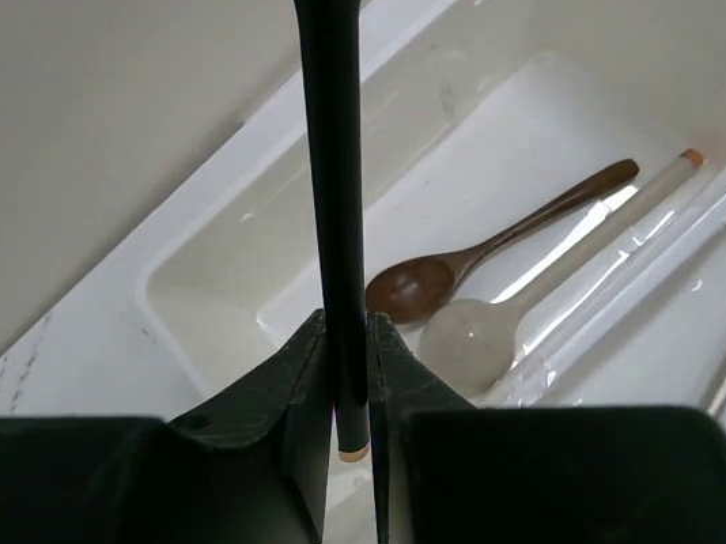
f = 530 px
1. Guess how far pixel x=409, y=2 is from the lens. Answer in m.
Roughly 0.347 m.
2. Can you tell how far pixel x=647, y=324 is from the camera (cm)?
Roughly 25.4 cm.
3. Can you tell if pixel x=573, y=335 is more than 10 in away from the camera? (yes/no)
No.
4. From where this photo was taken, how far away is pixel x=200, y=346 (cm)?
Roughly 22.6 cm.
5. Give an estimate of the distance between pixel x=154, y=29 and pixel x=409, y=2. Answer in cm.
Roughly 16.8 cm.
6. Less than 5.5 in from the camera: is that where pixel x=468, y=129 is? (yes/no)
No.
